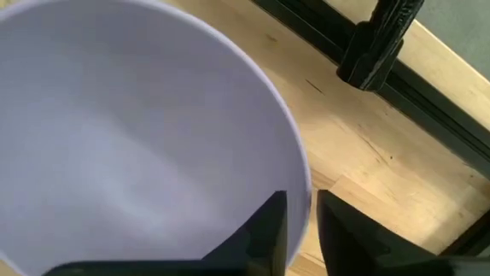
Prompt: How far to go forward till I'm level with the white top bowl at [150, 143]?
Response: about 4.2 cm

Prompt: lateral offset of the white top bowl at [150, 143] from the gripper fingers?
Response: 7.8 cm to the left

